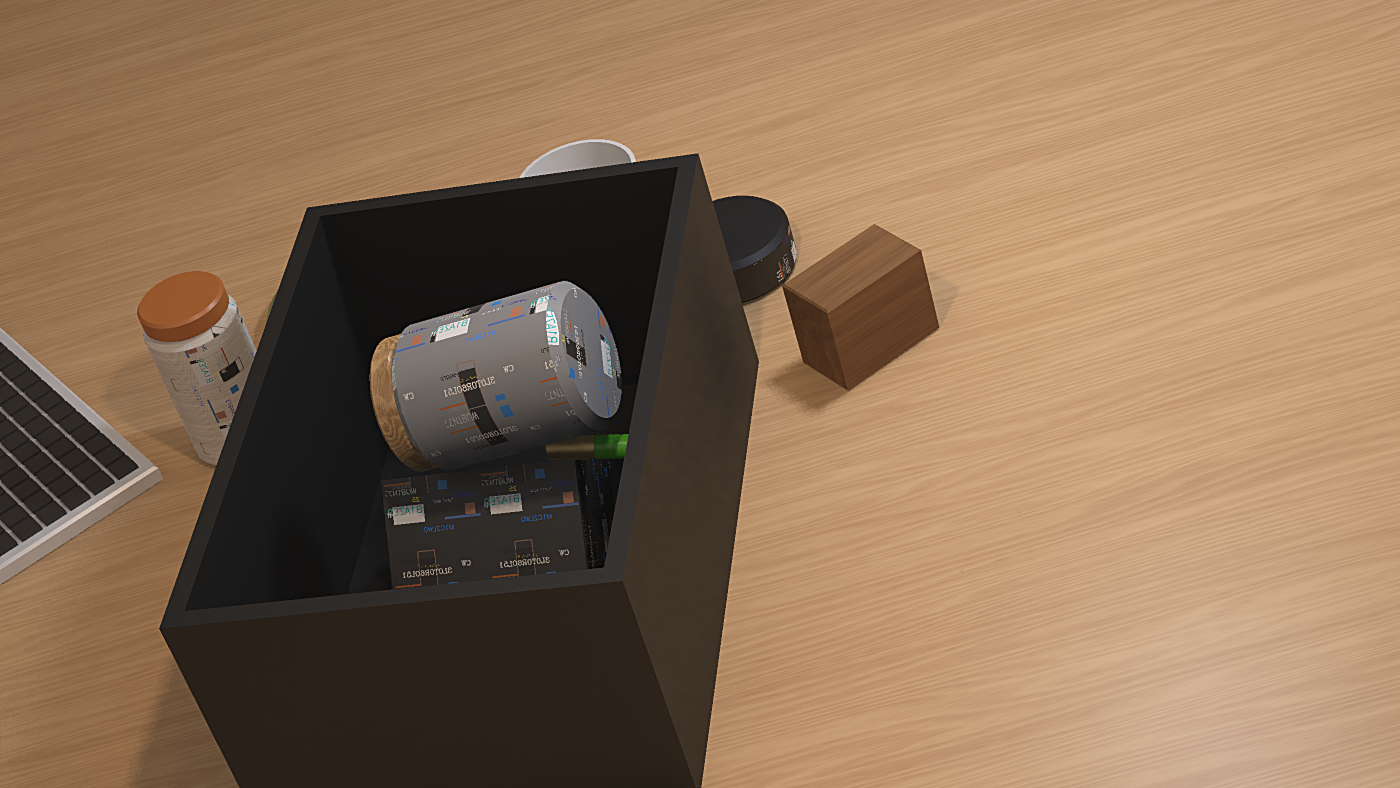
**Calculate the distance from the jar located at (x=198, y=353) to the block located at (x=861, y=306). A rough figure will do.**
0.4 meters.

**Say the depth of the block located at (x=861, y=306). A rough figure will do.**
1.8 meters.

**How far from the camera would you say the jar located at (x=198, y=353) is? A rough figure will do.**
1.8 meters.

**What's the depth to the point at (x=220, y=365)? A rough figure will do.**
1.8 meters.

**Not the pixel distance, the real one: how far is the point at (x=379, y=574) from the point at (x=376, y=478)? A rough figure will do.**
0.1 meters.

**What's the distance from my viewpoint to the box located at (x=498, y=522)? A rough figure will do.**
1.6 meters.

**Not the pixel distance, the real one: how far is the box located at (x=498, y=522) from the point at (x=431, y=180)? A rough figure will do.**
0.5 meters.

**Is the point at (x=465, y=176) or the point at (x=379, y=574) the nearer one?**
The point at (x=379, y=574).

